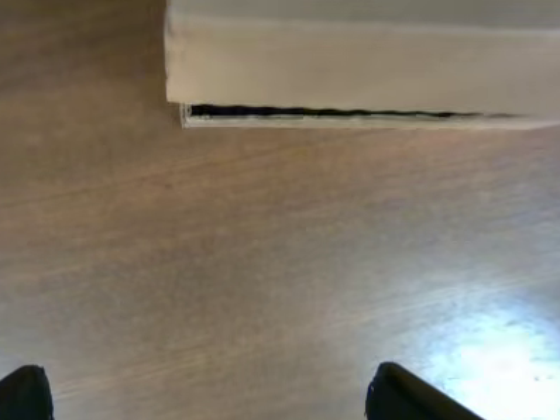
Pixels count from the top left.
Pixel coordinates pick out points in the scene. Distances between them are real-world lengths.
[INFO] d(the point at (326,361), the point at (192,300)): 3.4 in
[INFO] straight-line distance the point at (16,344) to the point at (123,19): 7.3 in
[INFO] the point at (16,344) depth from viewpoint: 9.1 in
